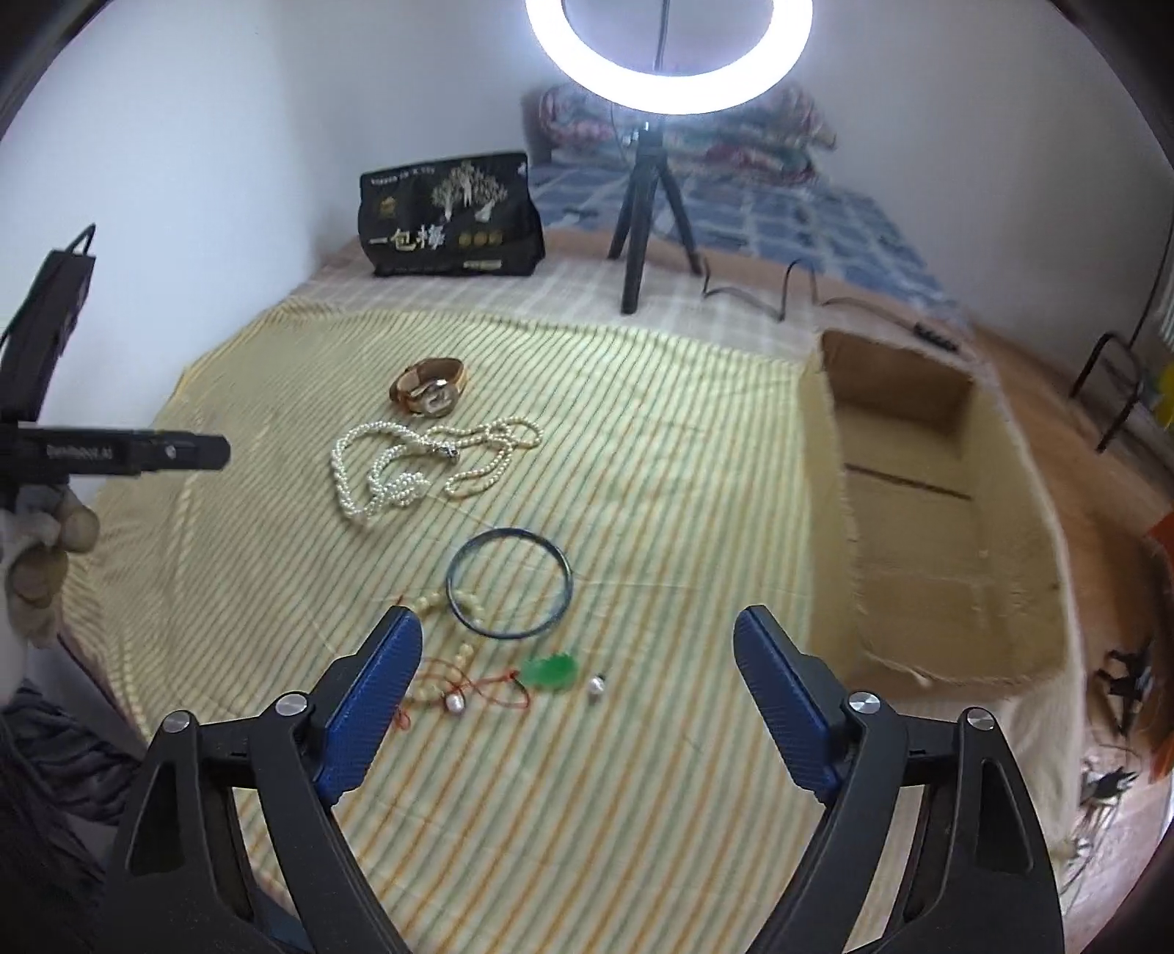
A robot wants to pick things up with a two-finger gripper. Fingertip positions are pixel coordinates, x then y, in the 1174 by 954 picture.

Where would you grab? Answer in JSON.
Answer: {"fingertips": [[379, 407], [479, 373]]}

